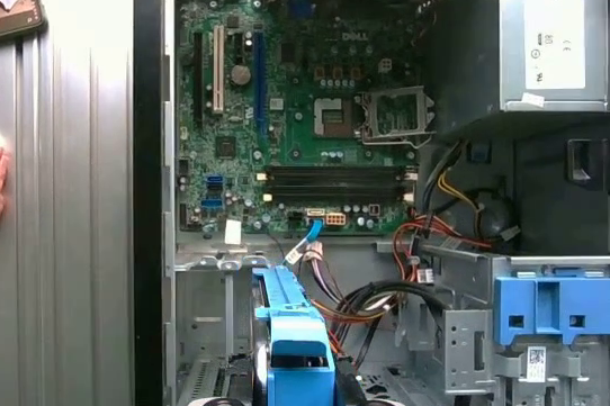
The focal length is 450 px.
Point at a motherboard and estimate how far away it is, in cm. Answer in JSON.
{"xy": [303, 108], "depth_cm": 45.5}
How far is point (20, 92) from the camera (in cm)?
47.2
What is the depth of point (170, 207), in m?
0.31
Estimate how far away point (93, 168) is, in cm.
47.2
